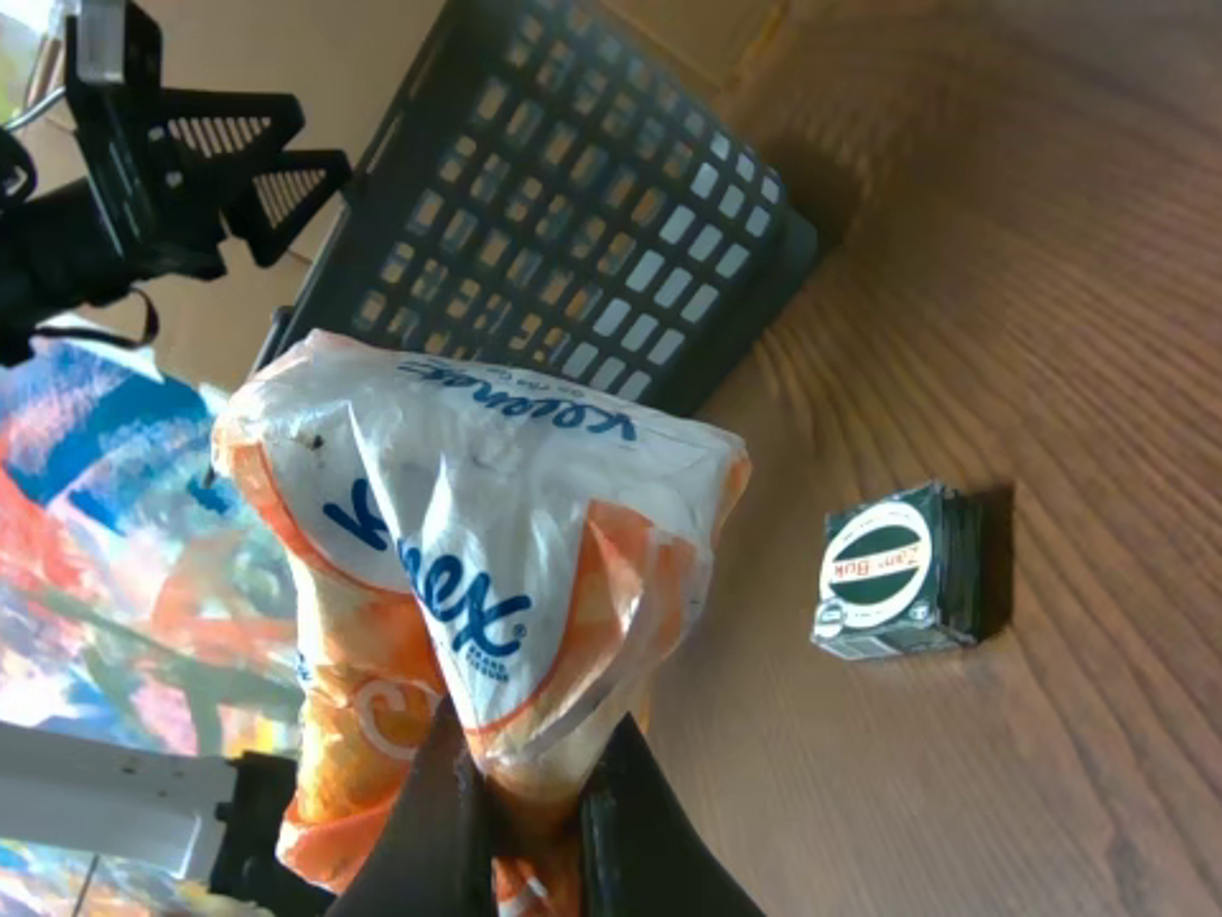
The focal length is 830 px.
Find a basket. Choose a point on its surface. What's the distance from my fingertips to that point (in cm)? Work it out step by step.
Where the fingertips would meet: pixel (507, 758), depth ≈ 9.5 cm
Basket: pixel (571, 240), depth ≈ 50.5 cm
Ahead = object depth - fingertip depth = 50.5 - 9.5 = 41.0 cm
Right of the fingertips ≈ 3.8 cm
Down from the fingertips ≈ -16.6 cm
Total distance = √(ahead² + right² + down²) = √(41.0² + 3.8² + (-16.6)²) = 44.4 cm
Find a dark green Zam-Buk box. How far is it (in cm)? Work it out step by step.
Position in the image: (899, 582)
Opposite edges: (897, 495), (897, 653)
Span in pixels = 653 - 495 = 158 px
Actual span ≈ 6.5 cm
Depth = focal length × actual span / span in pixels = 830 × 6.5 / 158 = 34.1 cm
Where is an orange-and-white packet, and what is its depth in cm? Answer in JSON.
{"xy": [492, 505], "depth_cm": 7.8}
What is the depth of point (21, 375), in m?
1.023
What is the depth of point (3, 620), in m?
1.220
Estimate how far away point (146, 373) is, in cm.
102.5
